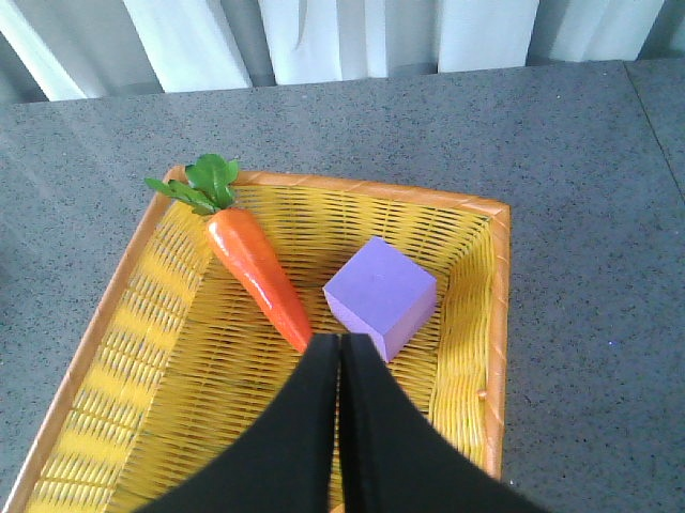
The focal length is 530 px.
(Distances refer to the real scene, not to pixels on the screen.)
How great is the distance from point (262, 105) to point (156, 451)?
14.45 inches

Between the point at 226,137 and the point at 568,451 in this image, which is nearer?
the point at 568,451

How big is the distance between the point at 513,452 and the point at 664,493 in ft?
0.334

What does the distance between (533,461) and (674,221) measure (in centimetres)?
25.2

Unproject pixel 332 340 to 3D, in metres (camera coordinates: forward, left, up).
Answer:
(0.107, 0.001, -0.020)

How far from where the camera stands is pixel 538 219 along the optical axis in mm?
481

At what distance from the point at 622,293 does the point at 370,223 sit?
8.48 inches

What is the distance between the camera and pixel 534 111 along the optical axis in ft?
1.792

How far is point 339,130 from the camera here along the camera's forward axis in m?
0.558

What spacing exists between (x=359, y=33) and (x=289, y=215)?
21.7 centimetres

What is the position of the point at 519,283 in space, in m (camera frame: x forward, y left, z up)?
(0.451, -0.154, -0.034)

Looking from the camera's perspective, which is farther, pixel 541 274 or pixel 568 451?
pixel 541 274

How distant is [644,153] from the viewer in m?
0.509

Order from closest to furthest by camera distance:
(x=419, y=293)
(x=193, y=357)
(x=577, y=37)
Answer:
(x=419, y=293) → (x=193, y=357) → (x=577, y=37)

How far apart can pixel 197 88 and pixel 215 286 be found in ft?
0.865

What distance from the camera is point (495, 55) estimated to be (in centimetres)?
56.6

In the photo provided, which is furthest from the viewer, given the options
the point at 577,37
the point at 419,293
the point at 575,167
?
the point at 577,37

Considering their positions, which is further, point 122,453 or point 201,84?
point 201,84

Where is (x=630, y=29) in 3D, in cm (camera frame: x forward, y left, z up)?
(54.4, -29.9, 22.0)

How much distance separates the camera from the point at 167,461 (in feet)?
1.289

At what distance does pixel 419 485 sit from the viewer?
2.39 inches

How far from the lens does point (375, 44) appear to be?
555 mm

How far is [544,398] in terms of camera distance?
0.402 meters
